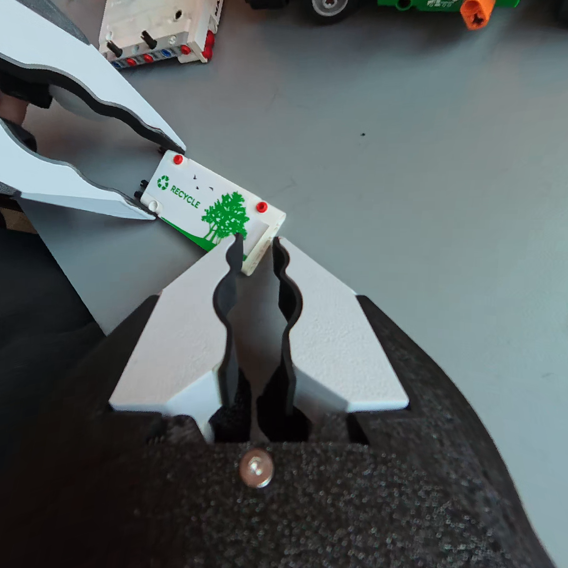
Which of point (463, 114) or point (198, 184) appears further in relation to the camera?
point (198, 184)

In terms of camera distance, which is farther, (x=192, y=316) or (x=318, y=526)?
(x=192, y=316)

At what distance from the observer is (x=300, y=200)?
156mm

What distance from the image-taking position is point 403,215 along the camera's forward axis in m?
0.143

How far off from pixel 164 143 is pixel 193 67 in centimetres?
6.0

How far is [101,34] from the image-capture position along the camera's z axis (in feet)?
0.612

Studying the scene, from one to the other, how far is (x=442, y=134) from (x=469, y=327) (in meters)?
0.090

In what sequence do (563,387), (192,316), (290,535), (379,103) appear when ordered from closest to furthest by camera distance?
(290,535), (192,316), (563,387), (379,103)

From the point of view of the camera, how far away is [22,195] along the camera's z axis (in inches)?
4.98

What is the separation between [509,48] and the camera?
5.26 inches

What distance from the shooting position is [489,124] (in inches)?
5.31

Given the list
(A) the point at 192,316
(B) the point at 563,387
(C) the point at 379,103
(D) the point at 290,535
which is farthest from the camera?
(C) the point at 379,103

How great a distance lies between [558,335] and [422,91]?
4.86 inches

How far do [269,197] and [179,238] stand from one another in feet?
0.205

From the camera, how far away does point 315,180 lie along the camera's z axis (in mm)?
154

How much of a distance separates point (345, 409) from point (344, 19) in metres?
0.194

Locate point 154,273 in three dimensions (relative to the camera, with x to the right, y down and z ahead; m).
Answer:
(-0.084, -0.007, 0.177)

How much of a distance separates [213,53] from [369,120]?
0.112 metres

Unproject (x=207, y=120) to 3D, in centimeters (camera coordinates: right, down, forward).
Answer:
(-5.0, -10.3, 17.2)

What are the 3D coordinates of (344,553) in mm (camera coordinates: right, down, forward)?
(8, 38, 44)

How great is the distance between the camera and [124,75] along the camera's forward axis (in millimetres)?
190

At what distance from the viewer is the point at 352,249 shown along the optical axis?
14.8 centimetres
